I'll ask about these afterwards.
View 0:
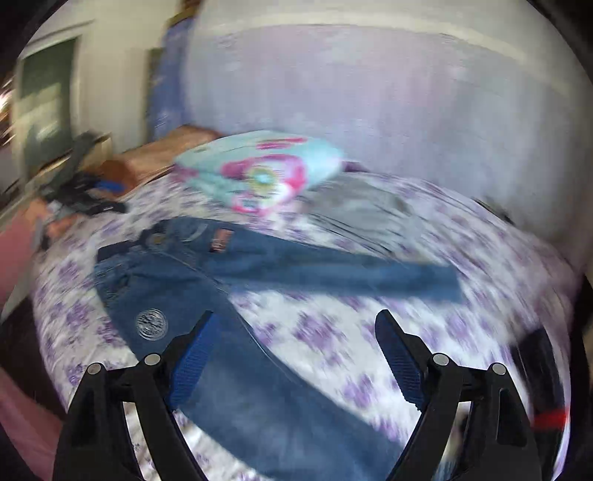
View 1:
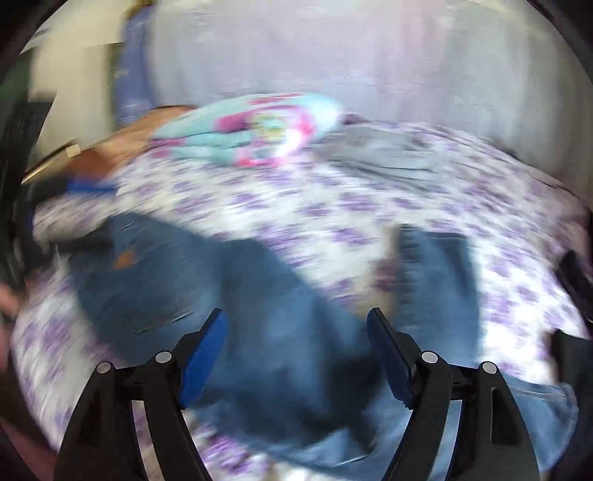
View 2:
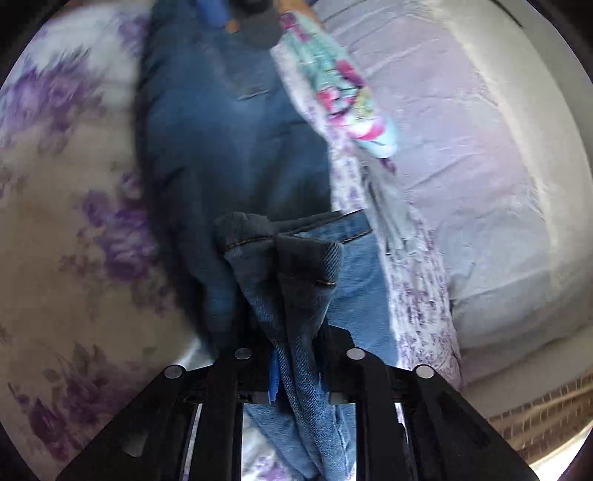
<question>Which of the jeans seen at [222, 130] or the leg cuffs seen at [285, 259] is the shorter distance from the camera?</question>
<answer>The leg cuffs</answer>
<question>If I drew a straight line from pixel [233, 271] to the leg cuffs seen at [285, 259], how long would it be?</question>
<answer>Approximately 2.5 cm</answer>
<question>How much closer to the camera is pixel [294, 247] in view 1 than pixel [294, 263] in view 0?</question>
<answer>12.0 cm</answer>
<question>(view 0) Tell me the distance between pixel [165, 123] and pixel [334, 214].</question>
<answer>Approximately 147.8 cm</answer>
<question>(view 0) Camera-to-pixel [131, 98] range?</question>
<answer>Approximately 109.3 cm</answer>
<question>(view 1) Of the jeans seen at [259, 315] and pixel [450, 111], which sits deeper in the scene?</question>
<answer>Pixel [450, 111]</answer>
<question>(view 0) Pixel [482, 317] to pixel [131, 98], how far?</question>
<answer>Approximately 224.1 cm</answer>
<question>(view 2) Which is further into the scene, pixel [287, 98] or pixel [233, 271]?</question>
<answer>Pixel [287, 98]</answer>
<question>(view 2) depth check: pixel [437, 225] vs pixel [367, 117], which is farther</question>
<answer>Pixel [437, 225]</answer>
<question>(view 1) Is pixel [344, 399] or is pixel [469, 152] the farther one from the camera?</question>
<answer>Pixel [469, 152]</answer>
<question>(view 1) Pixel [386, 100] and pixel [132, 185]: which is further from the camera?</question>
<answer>Pixel [386, 100]</answer>
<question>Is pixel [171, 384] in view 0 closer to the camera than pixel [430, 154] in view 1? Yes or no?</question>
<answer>Yes</answer>
